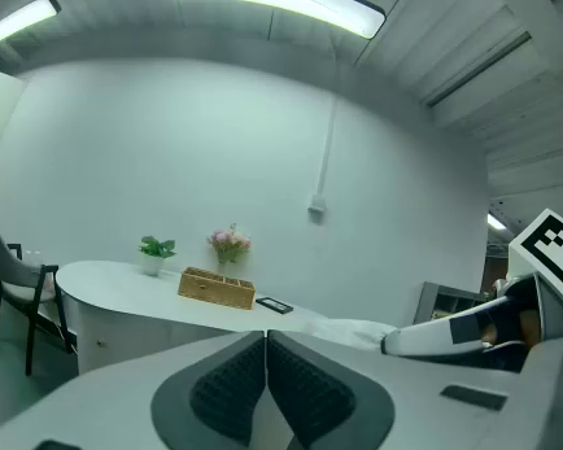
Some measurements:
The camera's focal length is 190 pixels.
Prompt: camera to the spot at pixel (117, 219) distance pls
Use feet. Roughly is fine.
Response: approx. 3 ft

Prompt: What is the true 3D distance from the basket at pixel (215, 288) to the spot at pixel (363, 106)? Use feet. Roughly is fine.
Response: approx. 5 ft

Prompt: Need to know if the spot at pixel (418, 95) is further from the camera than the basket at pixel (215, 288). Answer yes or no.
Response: yes

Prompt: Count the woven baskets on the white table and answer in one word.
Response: One

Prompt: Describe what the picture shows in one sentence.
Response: A gripper points toward a white table with a rounded end, holding a green potted plant, a bunch of pink flowers, a woven basket and a dark flat rectangular object, in front of a plain pale wall.

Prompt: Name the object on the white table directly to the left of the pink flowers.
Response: It is a green leafy plant in a white pot.

